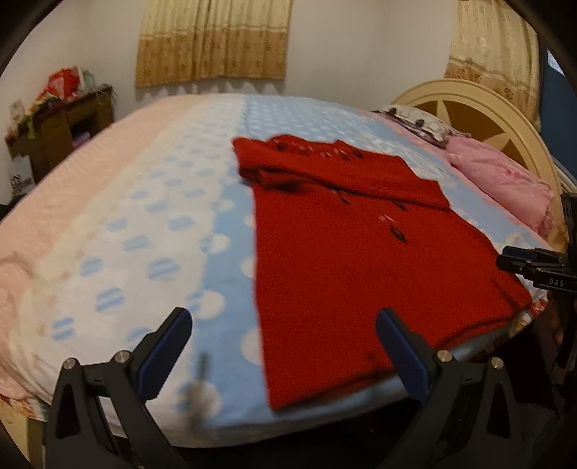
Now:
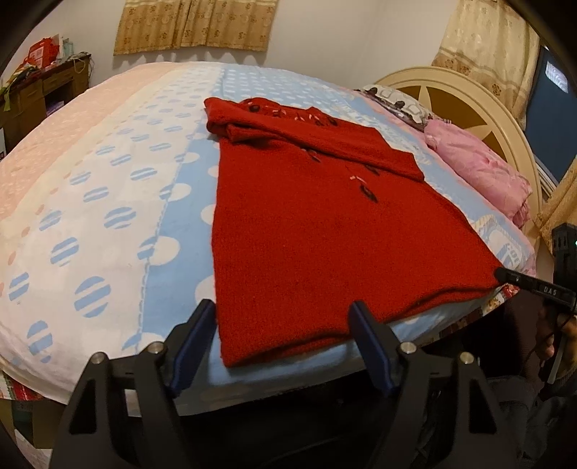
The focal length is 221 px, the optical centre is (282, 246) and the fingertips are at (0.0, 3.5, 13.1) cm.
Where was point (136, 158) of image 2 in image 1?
[172, 206]
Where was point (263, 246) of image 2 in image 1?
[303, 301]
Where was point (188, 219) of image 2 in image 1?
[229, 273]
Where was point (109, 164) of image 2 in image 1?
[145, 211]
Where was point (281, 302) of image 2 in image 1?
[321, 351]
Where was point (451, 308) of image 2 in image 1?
[478, 340]
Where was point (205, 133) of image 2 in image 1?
[236, 177]
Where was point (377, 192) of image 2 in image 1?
[405, 231]
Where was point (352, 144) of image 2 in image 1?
[379, 179]
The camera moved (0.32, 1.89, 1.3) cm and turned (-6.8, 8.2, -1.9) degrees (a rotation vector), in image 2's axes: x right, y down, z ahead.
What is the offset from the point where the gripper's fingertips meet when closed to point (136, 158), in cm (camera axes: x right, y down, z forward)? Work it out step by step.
In image 1: (172, 206)
Lens distortion: too large to triangulate
Estimated depth ≈ 18.8 cm
Right of the camera ≈ -15.8 cm
Down from the camera ≈ -9.5 cm
Offset = (right, down, depth) - fingertips = (-15.8, -9.5, 18.8) - (0.0, 3.5, 13.1) = (-15.8, -13.0, 5.7) cm
Between the fingers? no
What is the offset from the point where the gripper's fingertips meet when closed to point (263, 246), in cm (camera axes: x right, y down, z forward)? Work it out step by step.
In image 1: (303, 301)
Lens distortion: small
Without the rotation = (303, 301) rotated by (6.8, -8.2, 1.9) degrees = (270, 274)
Parallax in y = 274 - 246 = 28 px
Pixels from centre = 274 - 246 = 28 px
Depth = (focal length × move down - pixels from centre × move ahead) / parallax = (221 × 1.89 - 28 × 1.3) / 28 = (417.69 - 36.4) / 28 = 381.29 / 28 = 13.6 cm
Right of the camera = (x - centre x) × depth / focal length = (263 - 282) × 13.6 / 221 = -1.2 cm
Down from the camera = (y - centre y) × depth / focal length = (246 - 246) × 13.6 / 221 = 0.0 cm
Offset = (right, down, depth) - fingertips = (-1.2, 0.0, 13.6) - (0.0, 3.5, 13.1) = (-1.2, -3.5, 0.5) cm
Between the fingers? no
